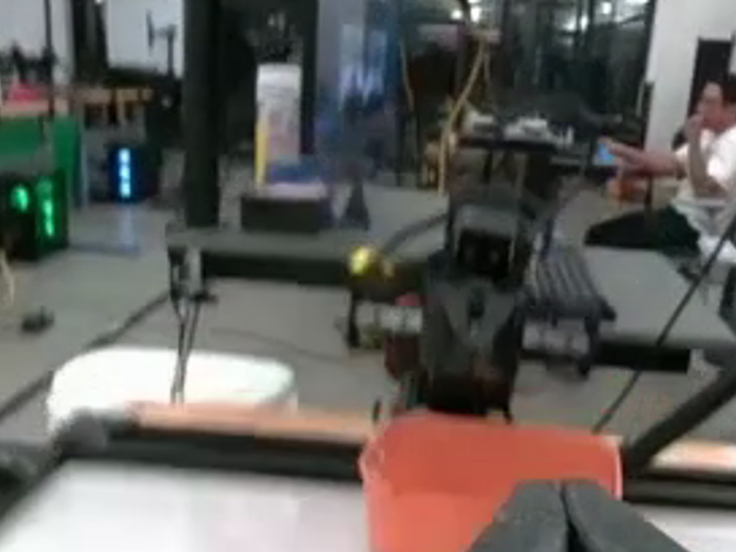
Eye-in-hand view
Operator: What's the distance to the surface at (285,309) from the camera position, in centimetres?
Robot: 440.4 centimetres
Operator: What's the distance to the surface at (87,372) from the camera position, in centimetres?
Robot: 174.7 centimetres
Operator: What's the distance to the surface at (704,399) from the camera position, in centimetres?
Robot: 78.3 centimetres
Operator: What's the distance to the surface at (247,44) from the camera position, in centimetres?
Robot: 132.7 centimetres
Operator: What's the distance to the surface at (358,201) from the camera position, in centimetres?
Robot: 137.3 centimetres
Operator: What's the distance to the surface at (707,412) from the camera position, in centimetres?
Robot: 78.2 centimetres
